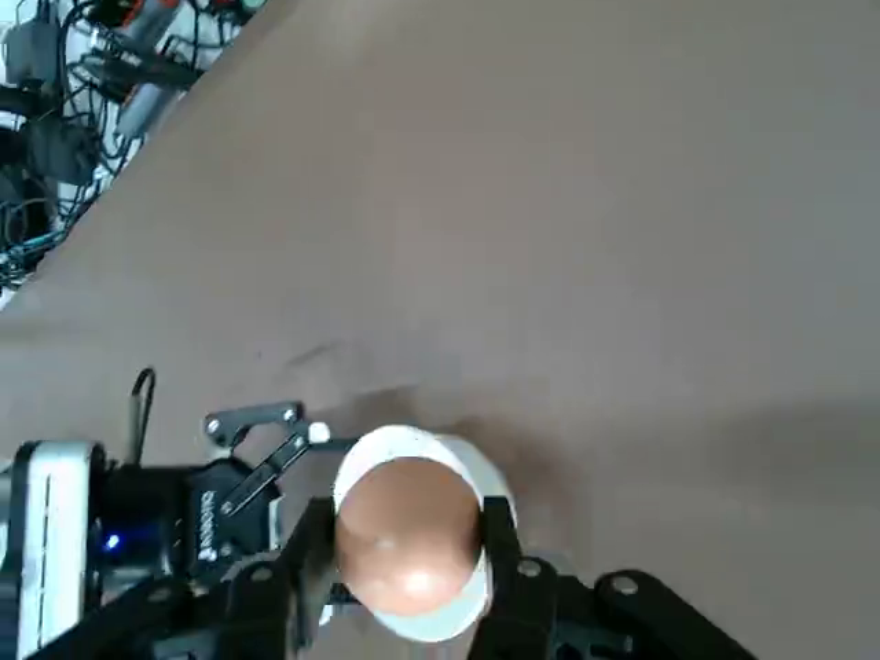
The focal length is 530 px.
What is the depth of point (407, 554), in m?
0.14
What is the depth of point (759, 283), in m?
0.24
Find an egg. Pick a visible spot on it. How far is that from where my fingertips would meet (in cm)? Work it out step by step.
Where the fingertips would meet: pixel (412, 519), depth ≈ 15.6 cm
Egg: pixel (407, 521), depth ≈ 14.3 cm
Forward = object depth − fingertip depth = 14.3 − 15.6 = -1.3 cm
Right of the fingertips ≈ -0.1 cm
Down from the fingertips ≈ -0.4 cm
Straight-line distance = √(forward² + right² + down²) = √((-1.3)² + (-0.1)² + (-0.4)²) = 1.4 cm
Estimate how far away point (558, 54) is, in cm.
29.7
